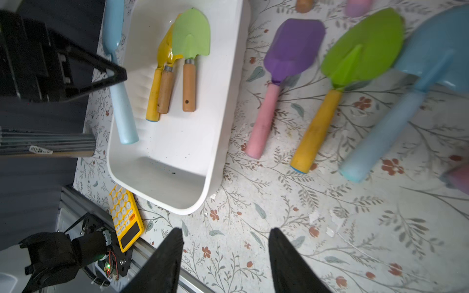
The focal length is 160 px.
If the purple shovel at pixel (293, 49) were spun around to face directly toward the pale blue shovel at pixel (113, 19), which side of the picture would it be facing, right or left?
left

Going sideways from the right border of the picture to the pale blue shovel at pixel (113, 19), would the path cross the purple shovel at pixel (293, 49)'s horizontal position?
yes

